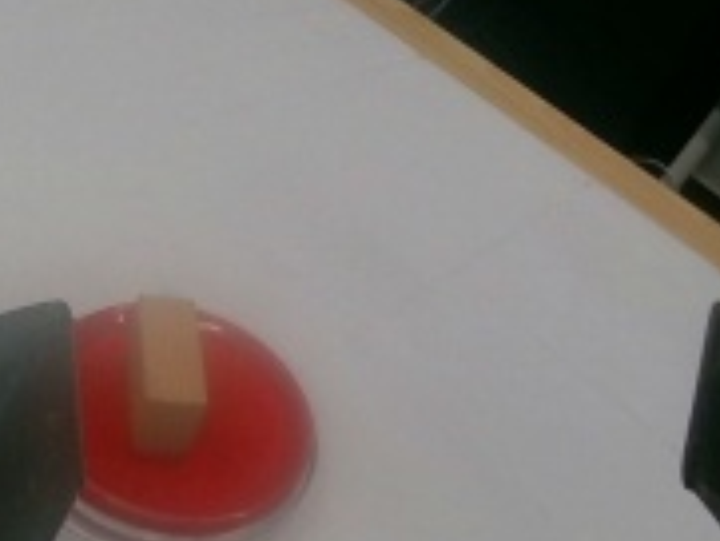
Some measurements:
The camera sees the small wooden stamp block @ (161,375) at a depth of 20.0 centimeters.
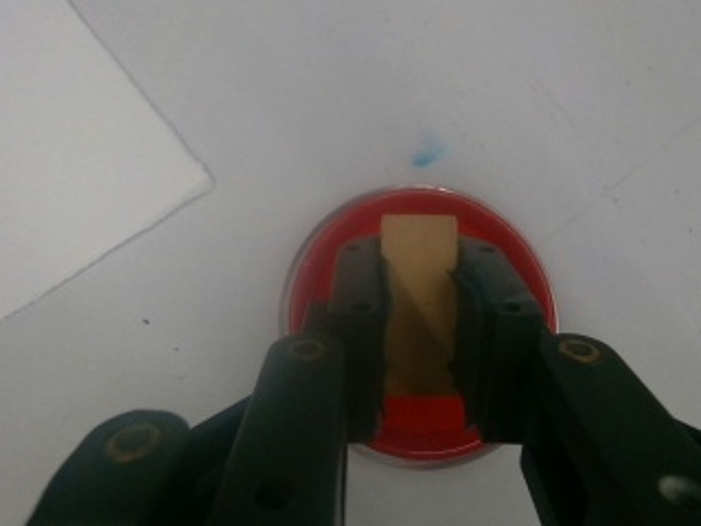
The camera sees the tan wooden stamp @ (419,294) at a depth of 9.4 centimeters.
